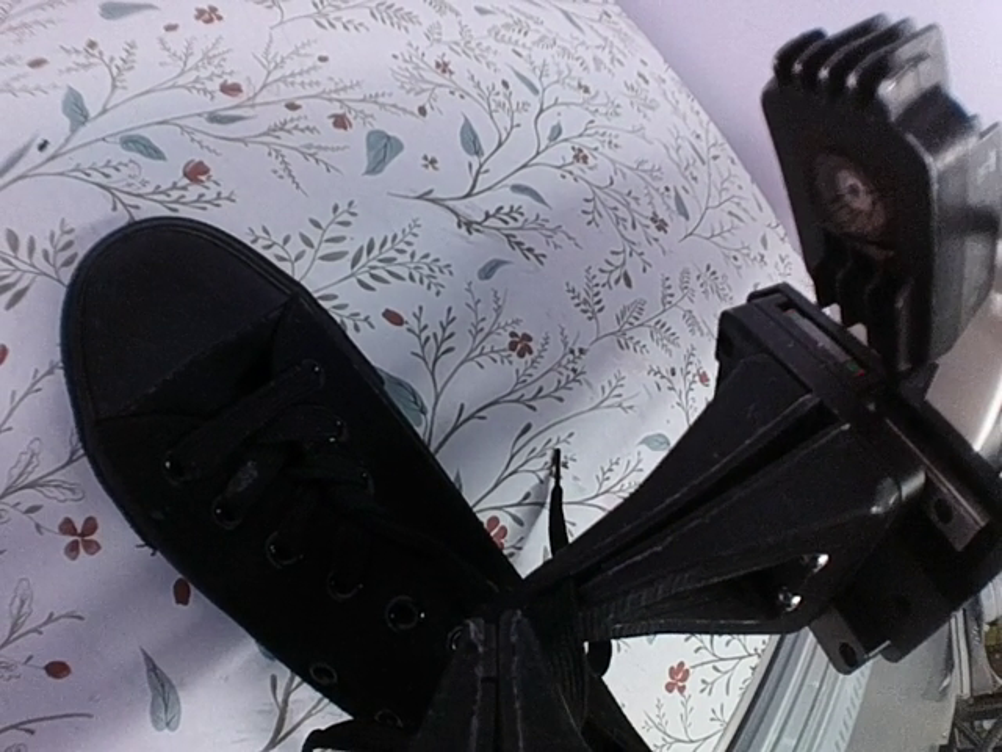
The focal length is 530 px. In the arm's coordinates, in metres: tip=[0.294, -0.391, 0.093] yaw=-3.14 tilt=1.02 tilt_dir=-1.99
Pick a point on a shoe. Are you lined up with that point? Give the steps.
Shoe: at (248, 442)
Spot straight below the gripper: (423, 631)
Error right in the picture ≈ -0.046 m
Error up in the picture ≈ 0.041 m
Picture right, in the arm's axes = (cos(yaw), sin(yaw)) = (cos(-3.14), sin(-3.14)) = (-1.000, -0.002)
Picture up, in the arm's axes = (-sin(yaw), cos(yaw)) = (0.002, -1.000)
Move = error right × picture right + error up × picture up = -0.046 × (-1.000, -0.002) + 0.041 × (0.002, -1.000) = (0.046, -0.041) m
Goal = tip + move = (0.294, -0.391) + (0.046, -0.041) = (0.340, -0.432) m
Distance to move = √(0.046² + (-0.041)²) = 0.062 m
Lined up (within 0.02 m)? 0.062 ≥ 0.02, so no
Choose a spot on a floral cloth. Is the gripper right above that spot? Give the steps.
Floral cloth: at (492, 180)
Spot straight below the gripper: (423, 631)
Error right in the picture ≈ 0.051 m
Error up in the picture ≈ 0.214 m
Picture right, in the arm's axes = (cos(yaw), sin(yaw)) = (cos(-3.14), sin(-3.14)) = (-1.000, -0.002)
Picture up, in the arm's axes = (-sin(yaw), cos(yaw)) = (0.002, -1.000)
Move = error right × picture right + error up × picture up = 0.051 × (-1.000, -0.002) + 0.214 × (0.002, -1.000) = (-0.051, -0.214) m
Goal = tip + move = (0.294, -0.391) + (-0.051, -0.214) = (0.243, -0.605) m
Distance to move = √((-0.051)² + (-0.214)²) = 0.220 m
Lined up (within 0.02 m)? 0.220 ≥ 0.02, so no
